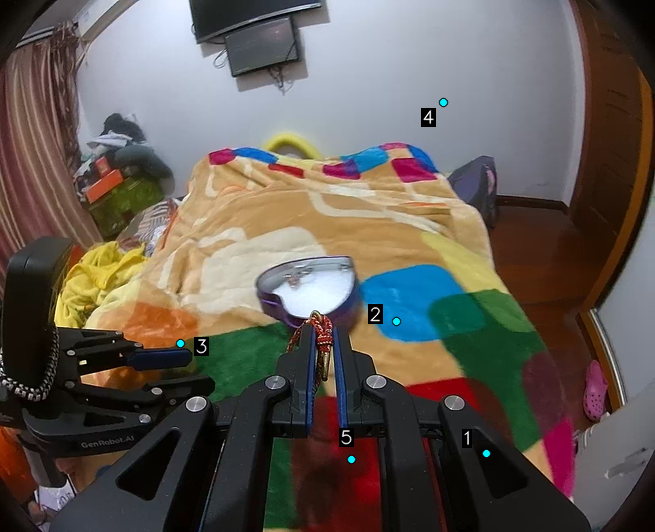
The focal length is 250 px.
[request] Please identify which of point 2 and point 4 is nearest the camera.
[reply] The nearer one is point 2.
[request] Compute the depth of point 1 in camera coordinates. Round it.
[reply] I'd say 4 cm.
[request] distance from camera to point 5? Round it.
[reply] It's 13 cm away.
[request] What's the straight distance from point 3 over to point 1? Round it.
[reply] Estimated: 26 cm.
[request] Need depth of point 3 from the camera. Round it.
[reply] 23 cm, roughly.
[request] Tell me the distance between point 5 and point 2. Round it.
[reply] My estimate is 12 cm.
